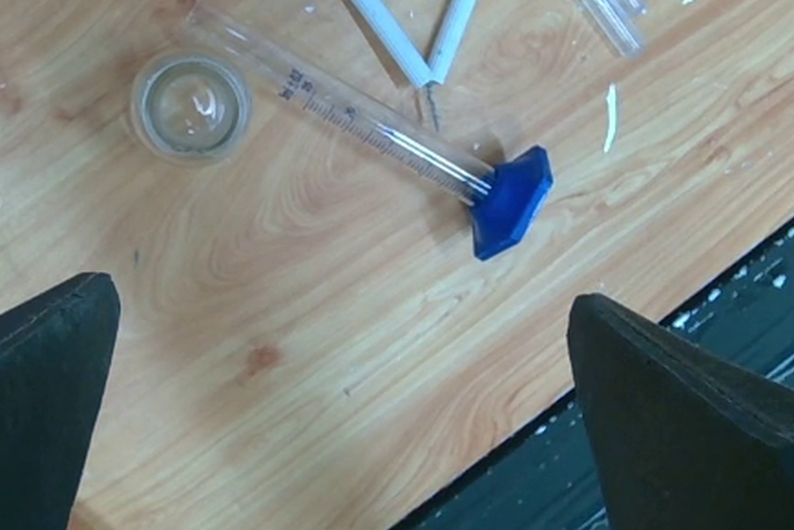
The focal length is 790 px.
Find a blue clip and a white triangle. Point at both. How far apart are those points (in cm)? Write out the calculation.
Blue clip: pixel (511, 200), depth ≈ 34.2 cm
White triangle: pixel (422, 0), depth ≈ 36.3 cm
Offset across the image ≈ 9.9 cm
Depth offset = 36.3 - 34.2 = 2.1 cm
Straight-line distance = √(offset across the image² + depth offset²) = √(9.9² + 2.1²) = 10.1 cm
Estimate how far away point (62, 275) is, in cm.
34.4
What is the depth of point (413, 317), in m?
0.387
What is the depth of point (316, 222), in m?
0.368
